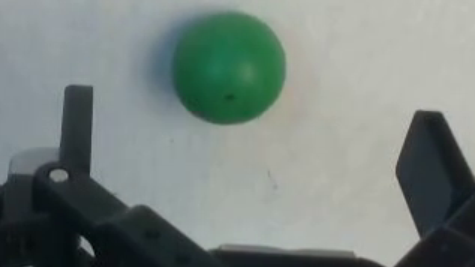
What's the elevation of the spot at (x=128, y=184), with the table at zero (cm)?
Roughly 0.0 cm
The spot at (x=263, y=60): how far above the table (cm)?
Roughly 3.5 cm
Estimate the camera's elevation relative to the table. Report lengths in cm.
Roughly 35.1 cm
